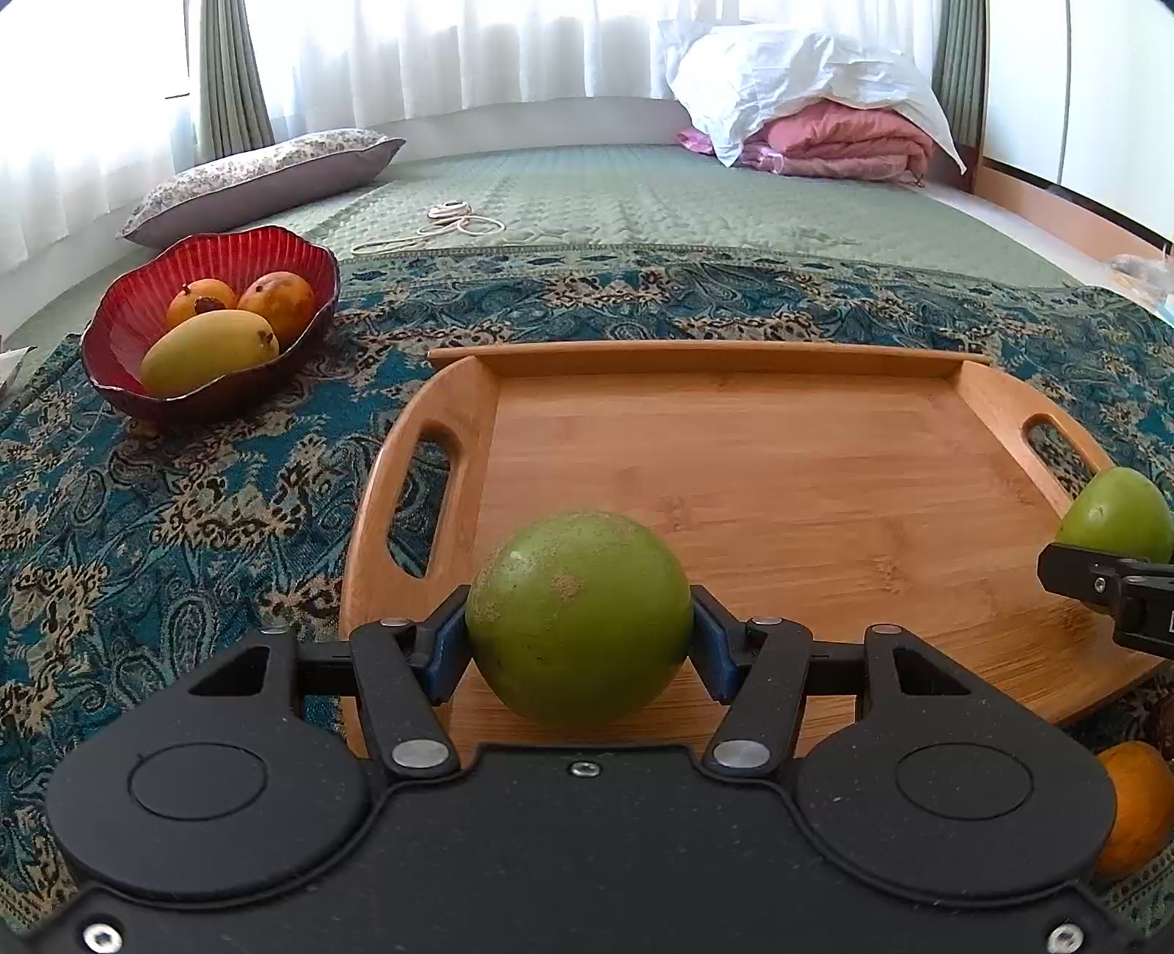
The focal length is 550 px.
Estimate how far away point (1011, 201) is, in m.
1.074
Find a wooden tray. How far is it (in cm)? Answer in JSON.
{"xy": [771, 478], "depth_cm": 24.1}
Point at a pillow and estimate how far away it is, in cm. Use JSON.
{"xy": [257, 177], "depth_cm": 90.3}
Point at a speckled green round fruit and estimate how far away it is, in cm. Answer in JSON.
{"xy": [580, 613], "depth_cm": 11.3}
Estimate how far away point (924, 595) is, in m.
0.184
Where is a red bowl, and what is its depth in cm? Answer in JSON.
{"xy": [213, 257], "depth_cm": 38.0}
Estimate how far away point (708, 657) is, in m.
0.111
